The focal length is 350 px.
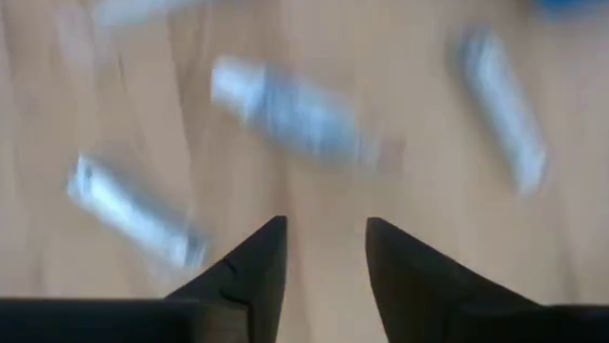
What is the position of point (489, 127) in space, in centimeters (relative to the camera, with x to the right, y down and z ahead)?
(9.2, -2.2, 17.5)

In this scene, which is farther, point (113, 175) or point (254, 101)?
point (113, 175)

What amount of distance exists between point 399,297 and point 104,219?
166 millimetres

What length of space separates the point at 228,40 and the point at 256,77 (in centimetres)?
3.2

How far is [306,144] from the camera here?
0.523 ft

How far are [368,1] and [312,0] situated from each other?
0.029 metres

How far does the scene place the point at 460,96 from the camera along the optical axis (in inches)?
6.94

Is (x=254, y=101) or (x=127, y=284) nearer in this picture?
(x=254, y=101)

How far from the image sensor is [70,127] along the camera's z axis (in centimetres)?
18.6

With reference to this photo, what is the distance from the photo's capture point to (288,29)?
0.591 ft

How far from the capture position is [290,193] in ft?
0.593

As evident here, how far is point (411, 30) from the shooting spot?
0.581ft

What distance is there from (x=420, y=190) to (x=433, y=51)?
71 mm

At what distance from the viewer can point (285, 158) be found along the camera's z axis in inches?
7.11

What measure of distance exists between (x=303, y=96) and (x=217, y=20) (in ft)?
0.215

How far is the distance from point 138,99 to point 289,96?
84 mm

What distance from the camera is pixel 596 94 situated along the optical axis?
173 mm

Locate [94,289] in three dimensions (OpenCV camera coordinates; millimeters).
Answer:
(-113, 64, 186)

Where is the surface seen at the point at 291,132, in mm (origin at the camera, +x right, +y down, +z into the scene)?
(-6, -18, 161)

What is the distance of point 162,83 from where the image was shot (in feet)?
0.602
